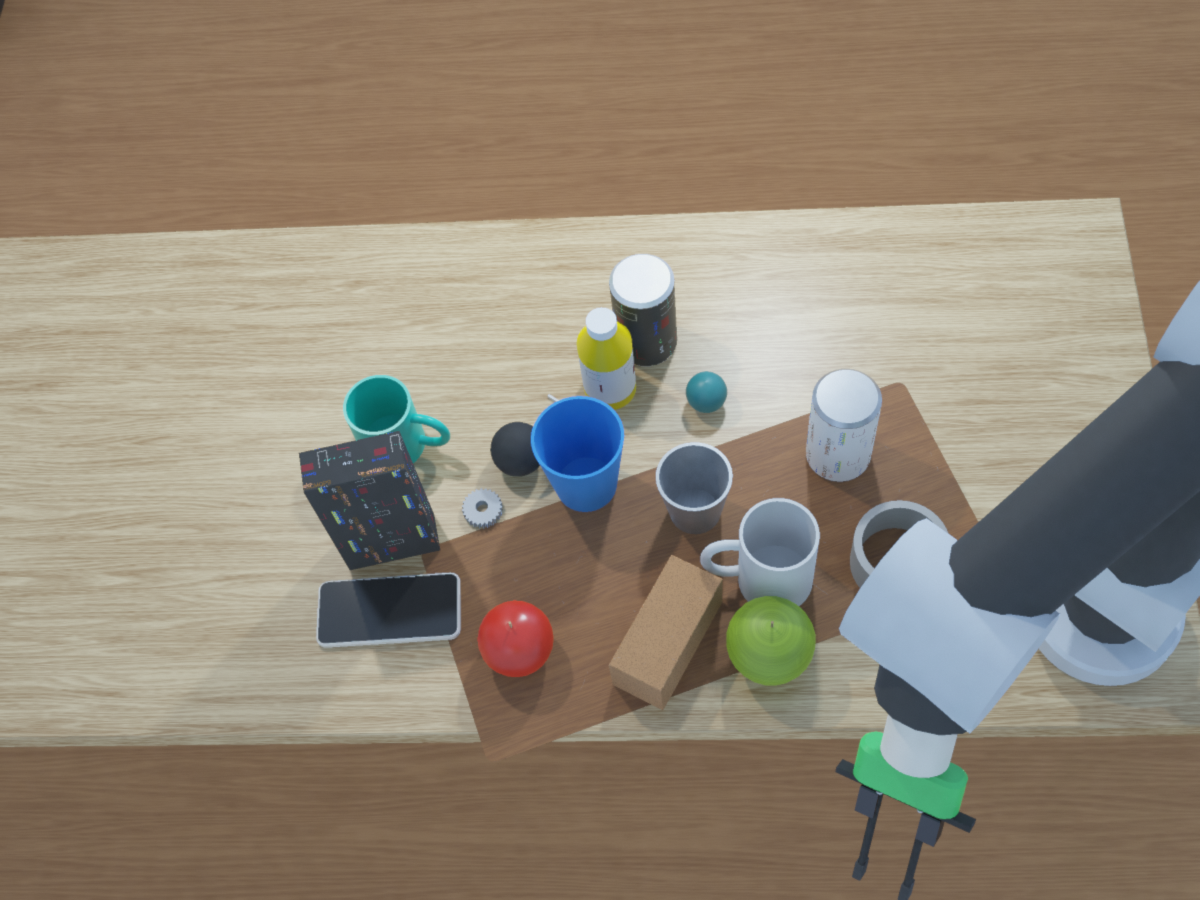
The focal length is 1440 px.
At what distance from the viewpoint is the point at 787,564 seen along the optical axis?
1424mm

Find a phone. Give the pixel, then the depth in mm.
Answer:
(389, 610), 1428 mm

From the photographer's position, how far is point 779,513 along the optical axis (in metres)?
1.37

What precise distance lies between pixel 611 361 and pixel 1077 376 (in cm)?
49.0

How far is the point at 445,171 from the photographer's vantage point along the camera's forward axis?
2.58 meters

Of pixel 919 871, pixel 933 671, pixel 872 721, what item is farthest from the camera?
pixel 919 871

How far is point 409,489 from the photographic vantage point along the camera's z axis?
133.5 cm

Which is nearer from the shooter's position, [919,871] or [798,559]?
[798,559]

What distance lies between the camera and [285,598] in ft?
4.76

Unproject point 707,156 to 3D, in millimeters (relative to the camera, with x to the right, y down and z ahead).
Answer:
(190, -519, 2548)

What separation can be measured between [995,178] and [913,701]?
5.368ft

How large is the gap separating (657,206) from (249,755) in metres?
1.14

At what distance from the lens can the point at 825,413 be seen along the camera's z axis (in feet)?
4.48

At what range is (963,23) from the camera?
104.12 inches

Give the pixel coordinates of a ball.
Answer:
(706, 392)

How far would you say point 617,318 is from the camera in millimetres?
1482

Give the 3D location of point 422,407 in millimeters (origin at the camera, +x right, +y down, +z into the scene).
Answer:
(-190, -46, 1543)

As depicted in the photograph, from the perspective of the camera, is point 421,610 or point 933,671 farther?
point 421,610

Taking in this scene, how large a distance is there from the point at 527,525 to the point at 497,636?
0.16 m
